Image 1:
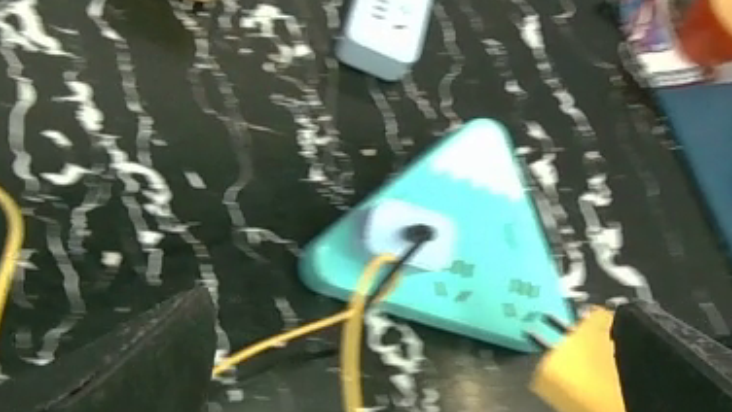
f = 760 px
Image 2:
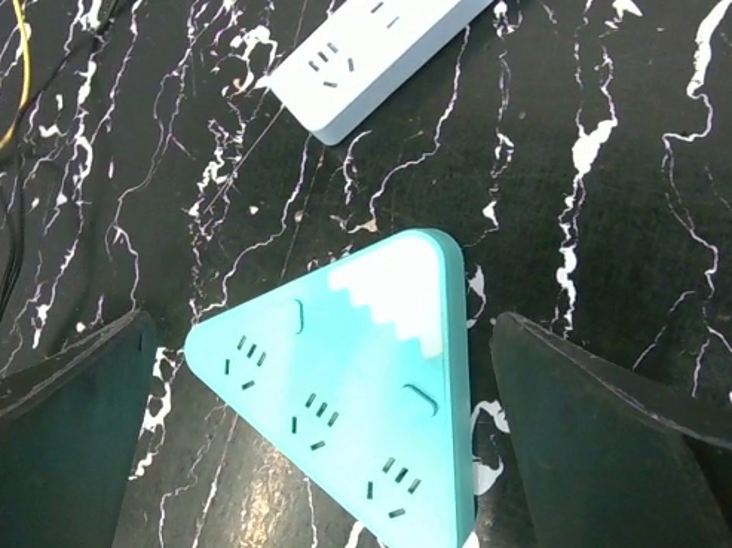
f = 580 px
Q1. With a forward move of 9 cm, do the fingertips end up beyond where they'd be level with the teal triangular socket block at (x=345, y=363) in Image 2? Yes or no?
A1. Yes

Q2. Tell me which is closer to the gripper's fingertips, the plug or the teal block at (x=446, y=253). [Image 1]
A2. The plug

